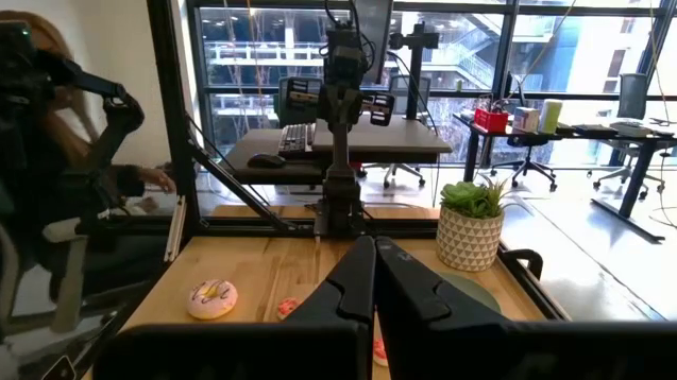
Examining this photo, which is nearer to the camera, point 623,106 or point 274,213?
point 274,213

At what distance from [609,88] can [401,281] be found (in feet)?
14.358

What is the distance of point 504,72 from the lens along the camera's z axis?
131.18 inches

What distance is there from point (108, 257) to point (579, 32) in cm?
405.4

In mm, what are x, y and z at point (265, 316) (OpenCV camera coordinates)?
(-125, 216, 585)

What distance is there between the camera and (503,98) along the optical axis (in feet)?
11.102

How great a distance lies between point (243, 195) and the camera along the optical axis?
805 mm

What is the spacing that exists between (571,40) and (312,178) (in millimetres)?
3444

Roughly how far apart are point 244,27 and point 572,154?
3.503 meters

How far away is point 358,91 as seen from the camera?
559 mm

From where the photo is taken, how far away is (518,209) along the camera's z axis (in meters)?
2.921

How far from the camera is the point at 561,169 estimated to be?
3.594 meters

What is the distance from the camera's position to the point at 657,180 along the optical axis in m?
3.076

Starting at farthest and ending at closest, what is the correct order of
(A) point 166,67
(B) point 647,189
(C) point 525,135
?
(B) point 647,189, (C) point 525,135, (A) point 166,67

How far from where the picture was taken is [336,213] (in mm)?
824

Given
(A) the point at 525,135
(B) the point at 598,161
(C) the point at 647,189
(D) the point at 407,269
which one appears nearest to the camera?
(D) the point at 407,269

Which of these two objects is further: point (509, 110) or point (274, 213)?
point (509, 110)

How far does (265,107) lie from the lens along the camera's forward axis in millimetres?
3480

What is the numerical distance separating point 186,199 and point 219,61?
2976 mm

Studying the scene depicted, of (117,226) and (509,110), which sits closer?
(117,226)

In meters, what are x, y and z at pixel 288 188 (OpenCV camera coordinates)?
(-0.164, -0.005, 1.130)

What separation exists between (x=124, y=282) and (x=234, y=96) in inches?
120.87

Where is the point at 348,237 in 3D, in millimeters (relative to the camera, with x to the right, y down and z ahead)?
(23, 114, 830)
